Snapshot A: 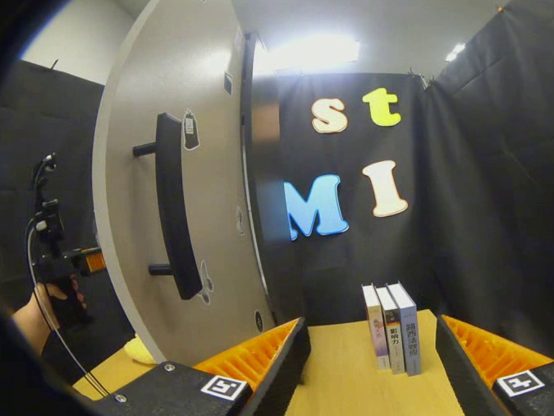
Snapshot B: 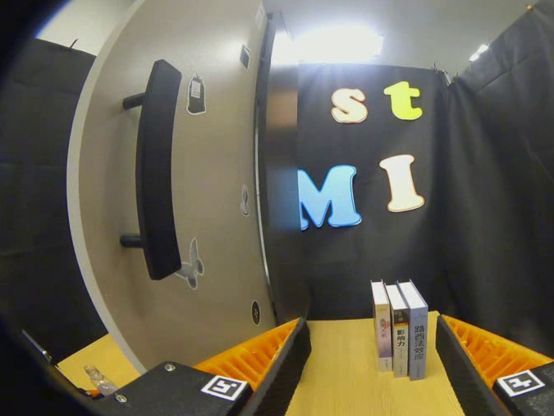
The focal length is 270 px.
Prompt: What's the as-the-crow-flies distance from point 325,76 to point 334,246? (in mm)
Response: about 960 mm

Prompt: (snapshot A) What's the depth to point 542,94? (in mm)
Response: about 348 mm

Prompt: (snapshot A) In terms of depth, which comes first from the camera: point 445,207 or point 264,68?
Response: point 264,68

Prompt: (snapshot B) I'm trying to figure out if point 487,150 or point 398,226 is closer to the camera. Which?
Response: point 487,150

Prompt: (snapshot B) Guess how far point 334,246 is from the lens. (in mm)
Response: about 1048 mm

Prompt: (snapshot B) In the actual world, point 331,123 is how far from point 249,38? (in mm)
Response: about 864 mm

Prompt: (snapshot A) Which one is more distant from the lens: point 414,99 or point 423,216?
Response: point 414,99

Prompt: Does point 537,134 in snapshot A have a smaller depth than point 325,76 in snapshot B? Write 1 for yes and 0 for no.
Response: 1

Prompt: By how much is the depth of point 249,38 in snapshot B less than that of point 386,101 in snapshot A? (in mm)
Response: 829 mm

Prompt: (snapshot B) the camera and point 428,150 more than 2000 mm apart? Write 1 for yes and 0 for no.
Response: 0

